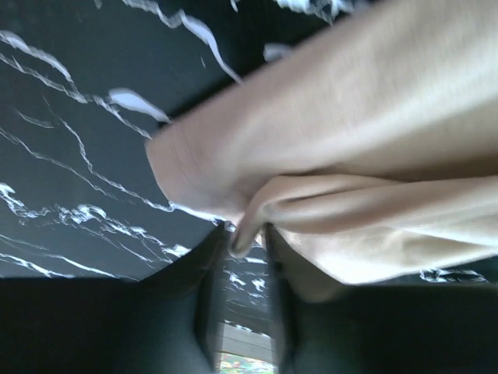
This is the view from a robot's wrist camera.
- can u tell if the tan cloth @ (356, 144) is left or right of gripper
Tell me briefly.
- Going by the photo, right.
